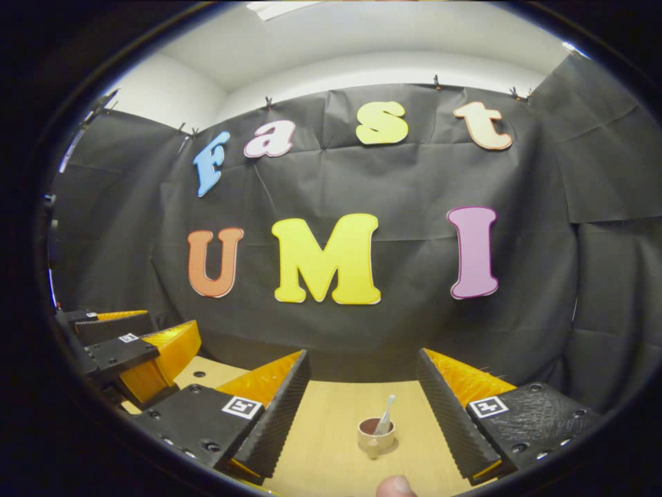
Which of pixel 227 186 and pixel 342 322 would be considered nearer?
pixel 342 322

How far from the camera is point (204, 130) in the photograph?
3.307 ft

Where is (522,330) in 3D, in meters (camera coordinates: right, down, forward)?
(0.637, 0.320, 0.493)

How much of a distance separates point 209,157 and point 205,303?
80.5 cm

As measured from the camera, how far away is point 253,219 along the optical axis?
2.662ft

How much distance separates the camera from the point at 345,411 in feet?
1.664

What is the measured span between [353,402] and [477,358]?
460 mm

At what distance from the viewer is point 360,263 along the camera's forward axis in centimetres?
67.9

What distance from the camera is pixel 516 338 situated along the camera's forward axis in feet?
1.637

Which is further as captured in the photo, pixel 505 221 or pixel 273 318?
pixel 273 318

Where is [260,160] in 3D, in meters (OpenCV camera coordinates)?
(-0.311, -0.417, 0.841)

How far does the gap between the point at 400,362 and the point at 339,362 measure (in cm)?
21.3

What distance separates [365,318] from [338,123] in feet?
2.793

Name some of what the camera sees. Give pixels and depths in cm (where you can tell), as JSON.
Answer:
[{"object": "white toothbrush", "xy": [385, 421], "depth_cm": 30.2}, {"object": "wooden desktop", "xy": [337, 442]}]

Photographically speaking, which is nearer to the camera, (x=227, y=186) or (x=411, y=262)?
(x=411, y=262)

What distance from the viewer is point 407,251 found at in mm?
640

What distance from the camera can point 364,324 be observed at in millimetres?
660

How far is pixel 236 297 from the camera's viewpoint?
0.785 metres
